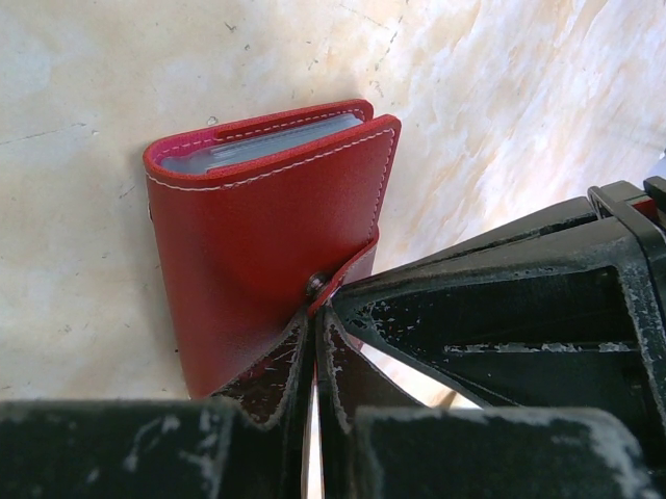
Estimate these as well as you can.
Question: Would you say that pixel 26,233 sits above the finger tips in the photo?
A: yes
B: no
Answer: A: yes

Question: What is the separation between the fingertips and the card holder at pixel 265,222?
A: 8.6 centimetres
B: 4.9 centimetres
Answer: B: 4.9 centimetres

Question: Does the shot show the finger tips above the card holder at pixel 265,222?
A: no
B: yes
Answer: A: no

